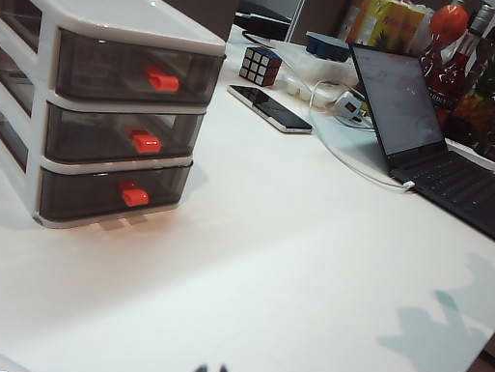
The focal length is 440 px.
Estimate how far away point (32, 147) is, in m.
0.32
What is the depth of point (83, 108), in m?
0.29
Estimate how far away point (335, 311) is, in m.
0.37
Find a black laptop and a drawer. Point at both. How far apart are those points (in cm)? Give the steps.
Black laptop: pixel (461, 186), depth: about 72.4 cm
Drawer: pixel (98, 69), depth: about 27.9 cm
Gap across the image: about 44.1 cm
Depth gap = 72.4 - 27.9 = 44.5 cm
Distance = sqrt(gap across the image^2 + depth gap^2) = sqrt(44.1^2 + 44.5^2) = 62.7 cm
